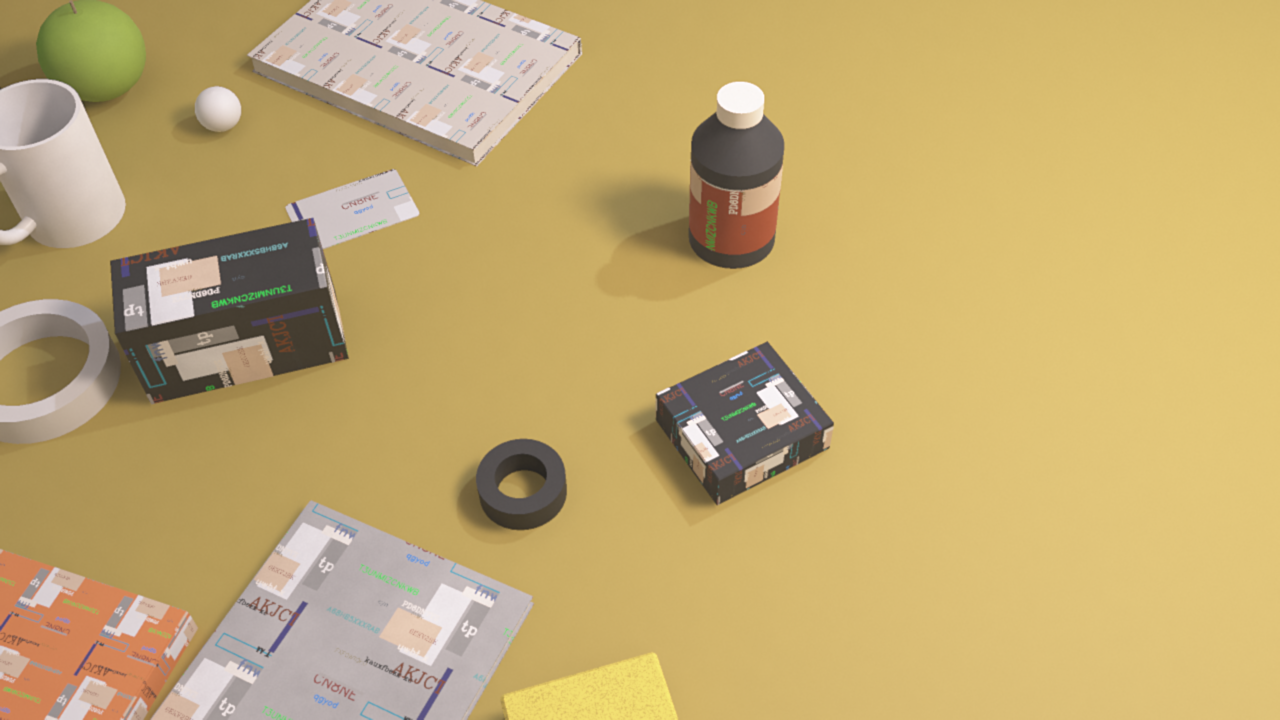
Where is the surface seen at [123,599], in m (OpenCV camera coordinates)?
(-0.294, 0.136, 0.751)

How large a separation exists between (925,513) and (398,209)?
0.437 m

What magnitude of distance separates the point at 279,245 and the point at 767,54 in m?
0.439

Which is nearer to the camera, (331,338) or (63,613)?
(63,613)

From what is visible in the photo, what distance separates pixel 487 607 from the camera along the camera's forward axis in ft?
2.486

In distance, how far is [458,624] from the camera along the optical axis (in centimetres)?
75.1

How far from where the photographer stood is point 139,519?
0.807 metres

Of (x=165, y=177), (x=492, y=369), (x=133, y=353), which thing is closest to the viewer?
(x=133, y=353)

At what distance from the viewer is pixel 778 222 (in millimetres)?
954

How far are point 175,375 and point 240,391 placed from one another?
0.139 feet

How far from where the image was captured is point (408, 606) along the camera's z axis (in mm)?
759

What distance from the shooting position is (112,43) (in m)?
0.996

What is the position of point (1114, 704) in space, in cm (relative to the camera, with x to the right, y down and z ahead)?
(26.2, 19.0, 72.8)

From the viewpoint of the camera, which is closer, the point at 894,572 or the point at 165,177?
the point at 894,572

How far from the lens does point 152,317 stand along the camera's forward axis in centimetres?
80.8

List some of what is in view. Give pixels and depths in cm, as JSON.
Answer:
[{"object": "ball", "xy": [217, 109], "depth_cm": 99.5}, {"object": "bottle", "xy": [735, 180], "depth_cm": 85.9}]

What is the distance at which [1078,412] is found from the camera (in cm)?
84.9

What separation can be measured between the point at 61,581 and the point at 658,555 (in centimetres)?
34.5
